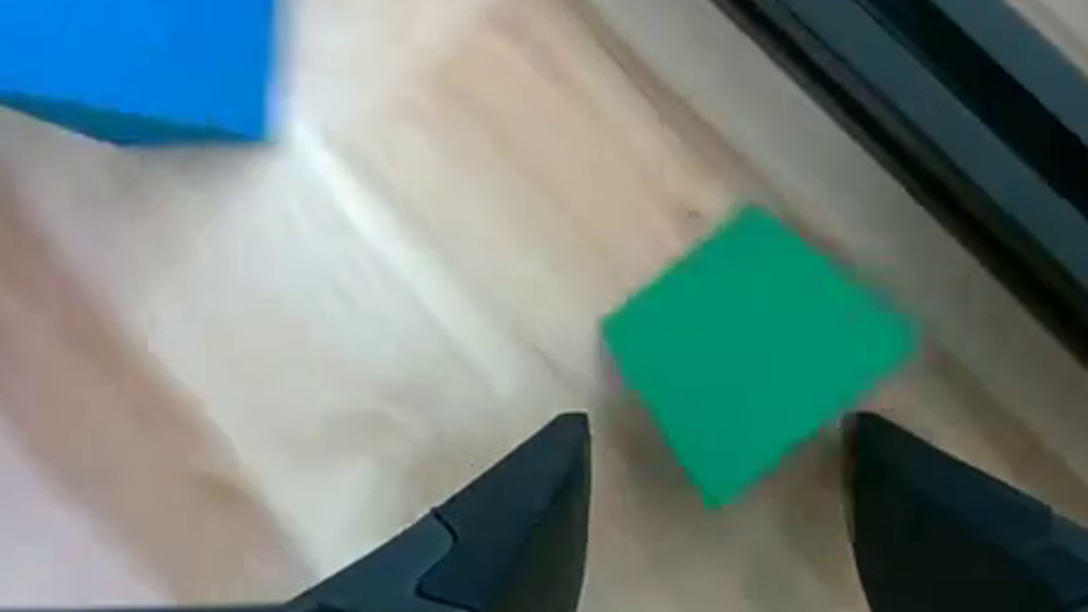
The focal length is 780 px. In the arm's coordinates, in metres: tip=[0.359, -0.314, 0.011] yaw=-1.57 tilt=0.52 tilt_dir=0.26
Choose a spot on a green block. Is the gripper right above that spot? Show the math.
Green block: at (752, 359)
Where the gripper would land: (737, 456)
Offset right in the picture ≈ 0.002 m
Offset up in the picture ≈ 0.013 m
Picture right, in the arm's axes = (cos(yaw), sin(yaw)) = (cos(-1.57), sin(-1.57)) = (0.001, -1.000)
Picture up, in the arm's axes = (-sin(yaw), cos(yaw)) = (1.000, 0.001)
Move = offset right × picture right + offset up × picture up = 0.002 × (0.001, -1.000) + 0.013 × (1.000, 0.001) = (0.013, -0.002) m
New position = tip + move = (0.359, -0.314) + (0.013, -0.002) = (0.372, -0.316) m
Distance to move = √(0.013² + (-0.002)²) = 0.013 m
Lined up (within 0.02 m)? 0.013 < 0.02, so yes
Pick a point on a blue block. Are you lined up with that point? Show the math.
Blue block: at (113, 25)
Where the gripper would land: (737, 456)
Offset right in the picture ≈ -0.089 m
Offset up in the picture ≈ 0.061 m
Picture right, in the arm's axes = (cos(yaw), sin(yaw)) = (cos(-1.57), sin(-1.57)) = (0.001, -1.000)
Picture up, in the arm's axes = (-sin(yaw), cos(yaw)) = (1.000, 0.001)
Move = offset right × picture right + offset up × picture up = -0.089 × (0.001, -1.000) + 0.061 × (1.000, 0.001) = (0.061, 0.089) m
New position = tip + move = (0.359, -0.314) + (0.061, 0.089) = (0.420, -0.225) m
Distance to move = √(0.061² + 0.089²) = 0.108 m
Lined up (within 0.02 m)? 0.108 ≥ 0.02, so no
